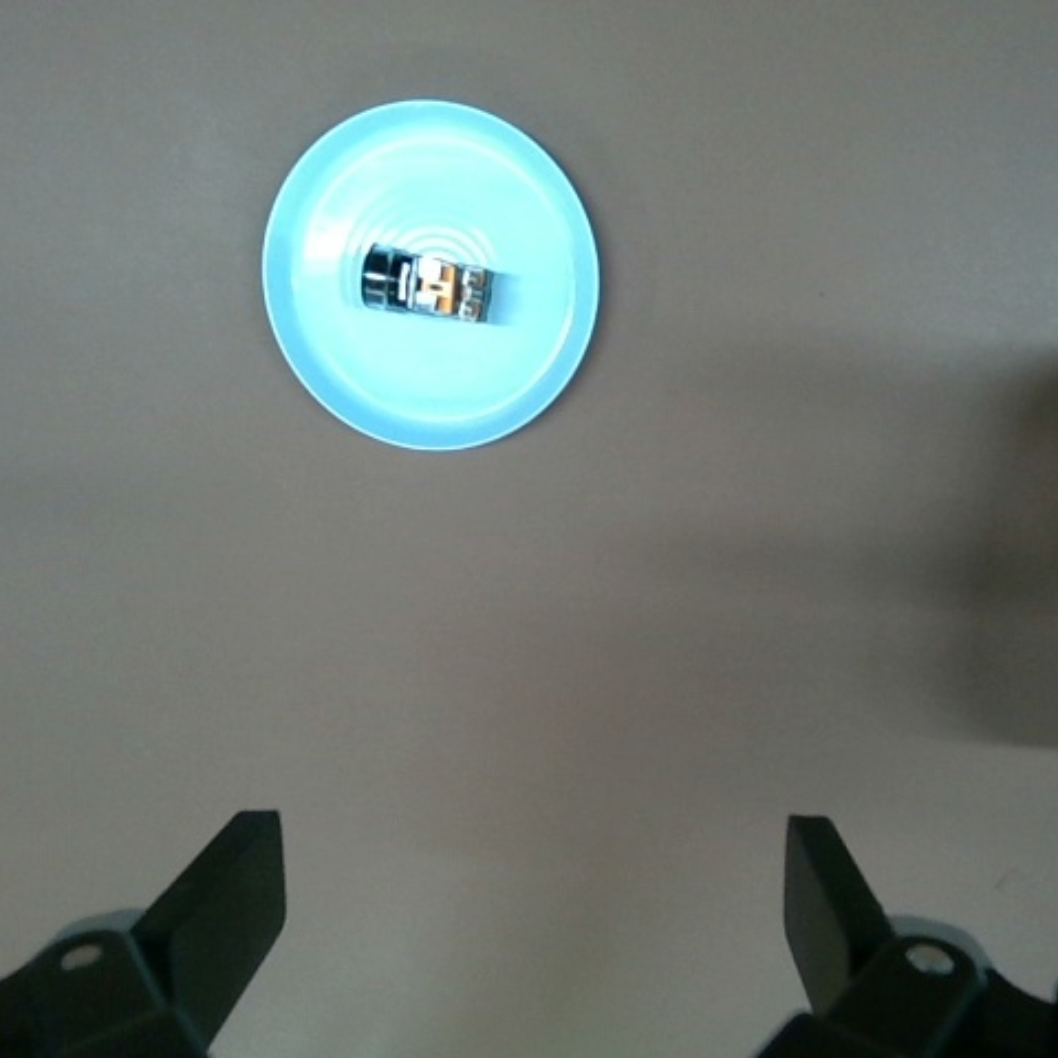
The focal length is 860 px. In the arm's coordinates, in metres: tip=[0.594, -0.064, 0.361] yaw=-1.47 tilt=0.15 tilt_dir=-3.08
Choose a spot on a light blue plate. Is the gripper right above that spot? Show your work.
Light blue plate: at (422, 177)
Going straight down, the gripper lands at: (574, 499)
Offset right in the picture ≈ -0.079 m
Offset up in the picture ≈ 0.183 m
Picture right, in the arm's axes = (cos(yaw), sin(yaw)) = (cos(-1.47), sin(-1.47)) = (0.101, -0.995)
Picture up, in the arm's axes = (-sin(yaw), cos(yaw)) = (0.995, 0.101)
Move = offset right × picture right + offset up × picture up = -0.079 × (0.101, -0.995) + 0.183 × (0.995, 0.101) = (0.174, 0.097) m
Target = tip + move = (0.594, -0.064) + (0.174, 0.097) = (0.768, 0.033) m
Length of the move = √(0.174² + 0.097²) = 0.199 m
Lined up (within 0.02 m)? 0.199 ≥ 0.02, so no
